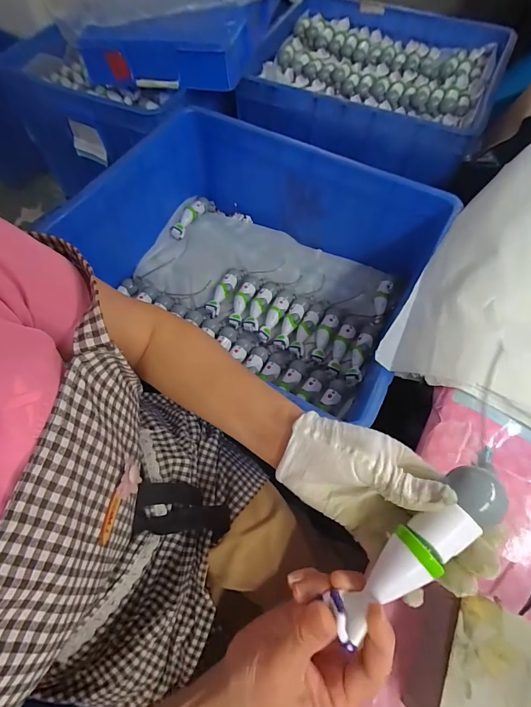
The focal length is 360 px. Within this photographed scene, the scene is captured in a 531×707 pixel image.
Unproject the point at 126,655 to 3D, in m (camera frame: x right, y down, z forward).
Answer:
(-0.156, 0.339, 0.400)

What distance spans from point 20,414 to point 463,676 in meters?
0.329

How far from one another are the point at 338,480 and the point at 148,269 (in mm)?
701

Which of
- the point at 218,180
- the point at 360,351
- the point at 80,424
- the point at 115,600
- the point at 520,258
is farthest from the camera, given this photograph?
the point at 218,180

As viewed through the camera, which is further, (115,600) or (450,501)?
(115,600)

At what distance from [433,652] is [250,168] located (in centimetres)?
83.7

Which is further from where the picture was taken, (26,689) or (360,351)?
(360,351)

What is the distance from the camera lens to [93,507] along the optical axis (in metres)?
0.245

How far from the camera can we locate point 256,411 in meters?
0.294

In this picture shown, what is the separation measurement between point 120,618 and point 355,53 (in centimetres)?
138.7

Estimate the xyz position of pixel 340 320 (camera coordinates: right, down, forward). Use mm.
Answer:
(157, -70, 747)

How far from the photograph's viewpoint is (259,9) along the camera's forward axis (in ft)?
2.757

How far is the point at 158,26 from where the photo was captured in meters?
0.783

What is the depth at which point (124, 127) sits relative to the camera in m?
0.813

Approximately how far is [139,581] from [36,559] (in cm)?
23.3

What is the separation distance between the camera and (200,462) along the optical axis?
1.585 feet

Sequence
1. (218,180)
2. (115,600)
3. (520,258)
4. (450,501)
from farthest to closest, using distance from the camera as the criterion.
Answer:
(218,180) > (520,258) > (115,600) > (450,501)

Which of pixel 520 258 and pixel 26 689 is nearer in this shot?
pixel 26 689

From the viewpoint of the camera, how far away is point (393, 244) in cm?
75.4

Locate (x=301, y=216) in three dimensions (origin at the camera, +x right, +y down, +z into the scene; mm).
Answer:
(82, -317, 821)

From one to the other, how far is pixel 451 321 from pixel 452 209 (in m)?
0.268

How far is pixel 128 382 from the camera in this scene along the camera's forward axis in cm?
30.8

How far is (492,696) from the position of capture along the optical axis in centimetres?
23.5
